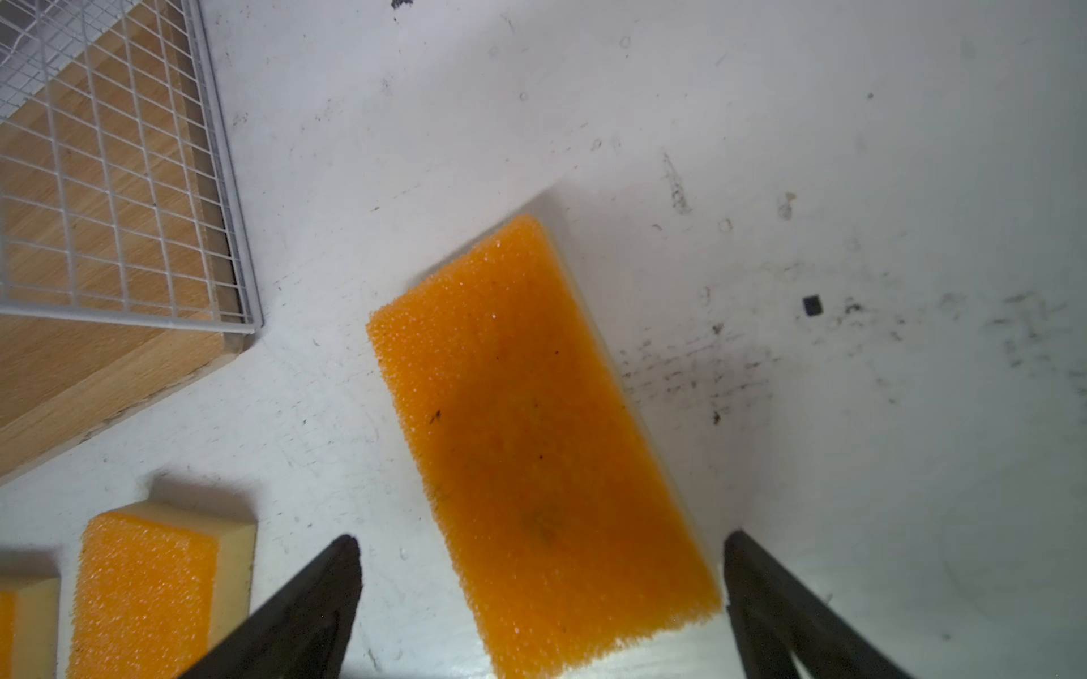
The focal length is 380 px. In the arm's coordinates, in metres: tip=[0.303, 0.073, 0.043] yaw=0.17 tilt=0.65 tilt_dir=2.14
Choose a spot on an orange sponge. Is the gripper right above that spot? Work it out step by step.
Orange sponge: at (579, 562)
Going straight down, the gripper lands at: (550, 532)
Gap right in the image ≈ 0.008 m
Gap up in the image ≈ -0.006 m
Image right, in the arm's axes = (cos(yaw), sin(yaw)) = (cos(0.17), sin(0.17)) = (0.986, 0.169)
Image up, in the arm's axes = (-sin(yaw), cos(yaw)) = (-0.169, 0.986)
Move = gap right * image right + gap up * image up = 0.008 * (0.986, 0.169) + (-0.006) * (-0.169, 0.986) = (0.009, -0.005) m
Goal = tip + move = (0.303, 0.073) + (0.009, -0.005) = (0.312, 0.068) m
Length of the move = sqrt(0.009^2 + (-0.005)^2) = 0.010 m
Lined up (within 0.02 m)? 0.010 < 0.02, so yes
